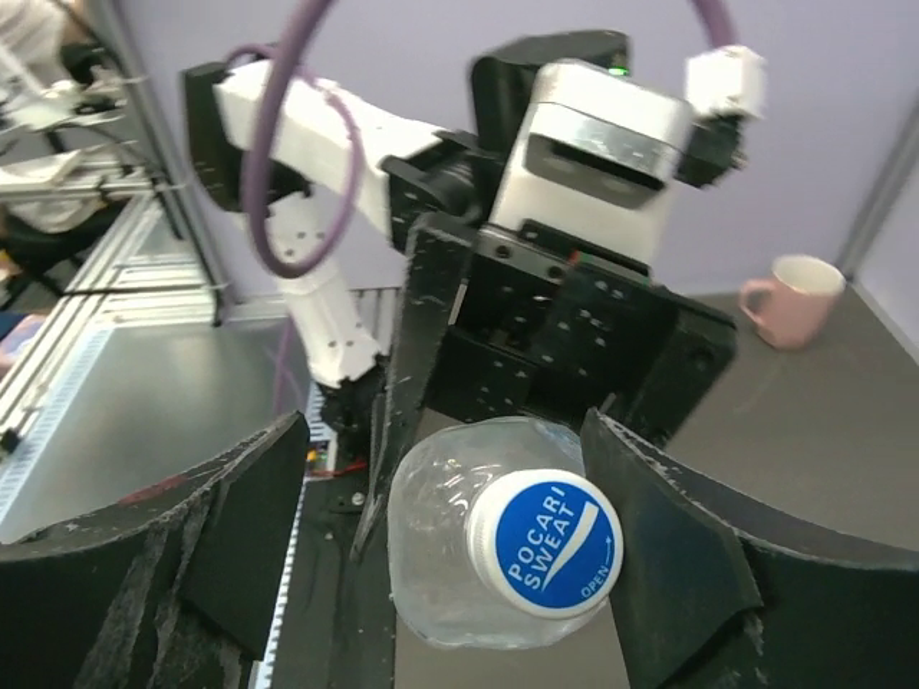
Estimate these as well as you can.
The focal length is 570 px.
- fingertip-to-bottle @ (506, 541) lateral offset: right: 1.3 cm
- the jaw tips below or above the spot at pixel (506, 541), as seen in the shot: above
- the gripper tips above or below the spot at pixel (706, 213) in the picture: below
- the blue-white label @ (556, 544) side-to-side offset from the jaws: right: 2.3 cm
